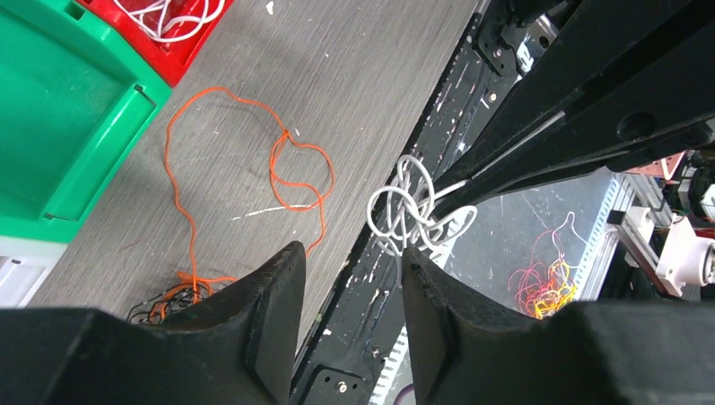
Identify whichever of the surface at column 556, row 98 and the surface at column 343, row 126 lies farther from the camera. The surface at column 343, row 126.
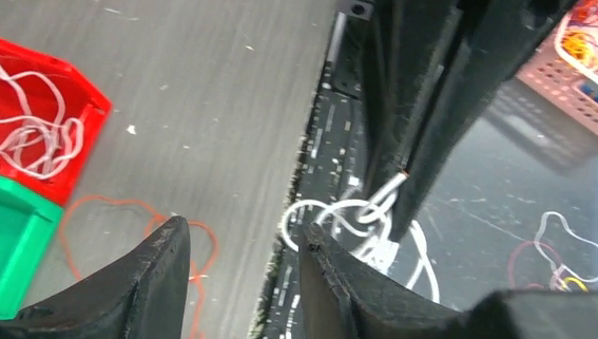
Identify whichever of the surface at column 412, row 121 and the surface at column 153, row 149 lies farther from the camera. The surface at column 153, row 149.
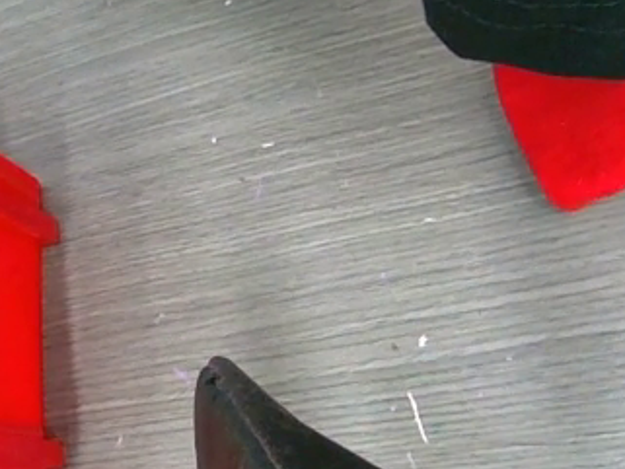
Identify whichever of the surface at column 382, row 464 and the surface at column 36, row 67 lies farther from the camera. The surface at column 36, row 67.
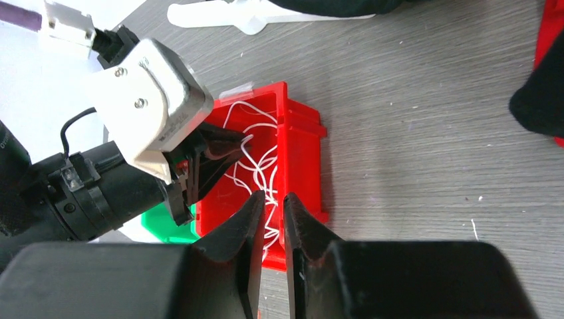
Identify whichever of the surface at column 191, row 295 and the surface at column 189, row 197 lies farther from the camera. The surface at column 189, row 197.
